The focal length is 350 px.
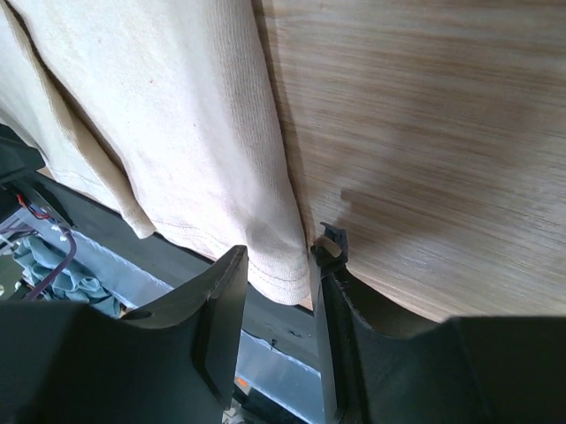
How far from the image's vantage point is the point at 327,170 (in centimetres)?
10.9

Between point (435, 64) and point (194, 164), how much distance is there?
0.324 ft

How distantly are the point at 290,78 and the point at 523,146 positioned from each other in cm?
5.6

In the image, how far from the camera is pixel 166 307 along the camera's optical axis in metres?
0.079

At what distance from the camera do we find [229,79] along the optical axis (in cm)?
9.3

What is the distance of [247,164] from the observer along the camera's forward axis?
4.54 inches

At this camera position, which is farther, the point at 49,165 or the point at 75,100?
the point at 49,165

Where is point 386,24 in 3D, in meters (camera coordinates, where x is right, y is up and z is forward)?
(0.020, 0.037, 0.068)

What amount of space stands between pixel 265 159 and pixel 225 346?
0.190 ft

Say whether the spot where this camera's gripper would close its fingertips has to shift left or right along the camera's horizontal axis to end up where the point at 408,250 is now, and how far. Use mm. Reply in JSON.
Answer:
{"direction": "right", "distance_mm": 44}

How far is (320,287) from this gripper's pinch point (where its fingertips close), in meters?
0.033

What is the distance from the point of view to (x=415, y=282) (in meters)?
0.128

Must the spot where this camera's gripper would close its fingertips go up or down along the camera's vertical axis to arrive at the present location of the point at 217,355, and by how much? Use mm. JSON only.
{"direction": "down", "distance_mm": 19}

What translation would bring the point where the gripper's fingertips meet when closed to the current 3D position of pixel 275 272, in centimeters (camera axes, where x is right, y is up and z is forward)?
(-0.1, -1.0, 0.8)

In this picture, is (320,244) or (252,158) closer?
(252,158)

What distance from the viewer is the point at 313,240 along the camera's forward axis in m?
0.145

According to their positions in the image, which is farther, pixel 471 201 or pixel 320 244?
pixel 320 244

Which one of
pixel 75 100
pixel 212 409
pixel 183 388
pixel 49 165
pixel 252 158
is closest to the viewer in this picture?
pixel 183 388

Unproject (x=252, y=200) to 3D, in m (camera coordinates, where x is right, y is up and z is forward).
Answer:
(-0.012, 0.004, 0.129)

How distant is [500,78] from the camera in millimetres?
64

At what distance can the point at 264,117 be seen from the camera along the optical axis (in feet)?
0.328

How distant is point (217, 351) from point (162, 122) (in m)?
0.087

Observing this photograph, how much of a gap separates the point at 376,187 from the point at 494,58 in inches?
1.84

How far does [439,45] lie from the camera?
0.065 m

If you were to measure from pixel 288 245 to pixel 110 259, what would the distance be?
37.8 centimetres

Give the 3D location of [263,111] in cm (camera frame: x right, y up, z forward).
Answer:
(-0.6, 2.9, 9.9)

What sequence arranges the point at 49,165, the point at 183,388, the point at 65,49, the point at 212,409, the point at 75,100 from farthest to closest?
the point at 49,165 → the point at 75,100 → the point at 65,49 → the point at 212,409 → the point at 183,388
